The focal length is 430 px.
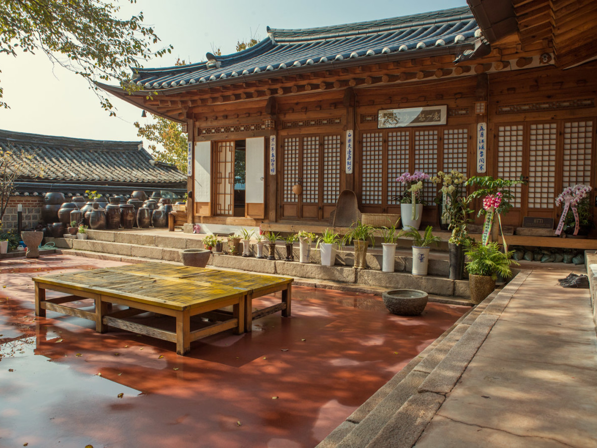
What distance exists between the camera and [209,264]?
8543mm

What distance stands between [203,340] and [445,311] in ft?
10.1

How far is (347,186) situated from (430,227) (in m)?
2.61

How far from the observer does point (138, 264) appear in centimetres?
601

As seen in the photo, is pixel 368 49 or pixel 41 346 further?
pixel 368 49

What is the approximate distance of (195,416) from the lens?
2.68m

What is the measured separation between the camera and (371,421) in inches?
84.1

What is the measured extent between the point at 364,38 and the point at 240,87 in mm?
3294

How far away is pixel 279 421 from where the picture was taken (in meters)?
2.62

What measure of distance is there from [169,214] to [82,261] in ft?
9.37

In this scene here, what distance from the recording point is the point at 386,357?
3767 millimetres

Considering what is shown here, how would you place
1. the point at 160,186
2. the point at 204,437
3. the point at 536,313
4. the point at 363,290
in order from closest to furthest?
the point at 204,437
the point at 536,313
the point at 363,290
the point at 160,186

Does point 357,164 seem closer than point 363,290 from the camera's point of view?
No

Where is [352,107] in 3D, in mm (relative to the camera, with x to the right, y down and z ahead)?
(1085, -2360, 8762)

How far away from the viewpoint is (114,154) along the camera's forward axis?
17403 mm

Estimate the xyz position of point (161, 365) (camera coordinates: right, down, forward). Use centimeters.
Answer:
(-113, 117, 355)

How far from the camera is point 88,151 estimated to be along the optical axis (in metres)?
16.6

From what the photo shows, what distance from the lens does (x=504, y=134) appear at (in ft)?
24.7

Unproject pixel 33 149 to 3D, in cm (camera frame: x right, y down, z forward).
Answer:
(-917, -259, 1486)

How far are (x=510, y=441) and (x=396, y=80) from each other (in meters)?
7.09

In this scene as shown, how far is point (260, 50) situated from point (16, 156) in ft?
28.4

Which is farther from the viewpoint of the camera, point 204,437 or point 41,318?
point 41,318

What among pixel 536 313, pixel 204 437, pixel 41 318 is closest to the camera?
pixel 204 437
